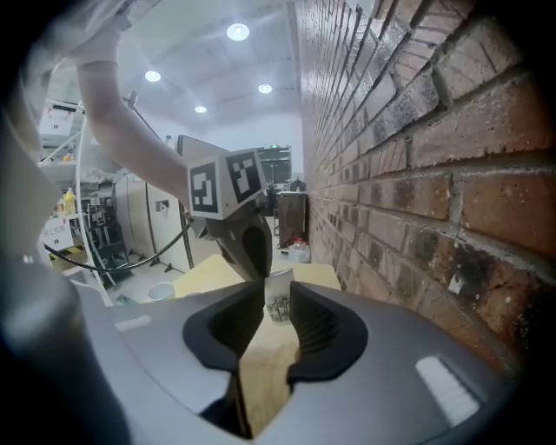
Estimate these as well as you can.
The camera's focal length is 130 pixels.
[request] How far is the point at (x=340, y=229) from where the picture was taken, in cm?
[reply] 46.9 cm
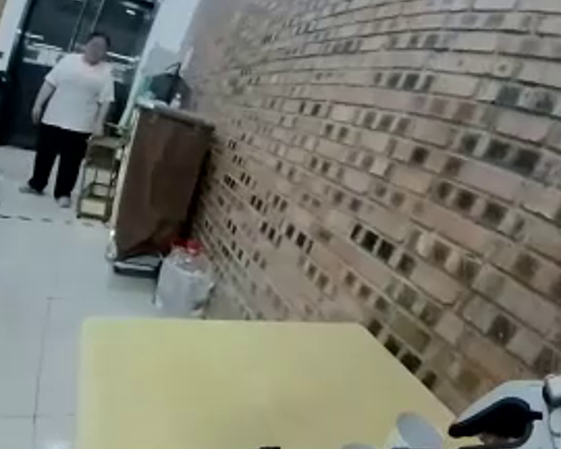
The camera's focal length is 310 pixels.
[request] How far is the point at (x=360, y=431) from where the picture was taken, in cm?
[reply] 38.2 cm
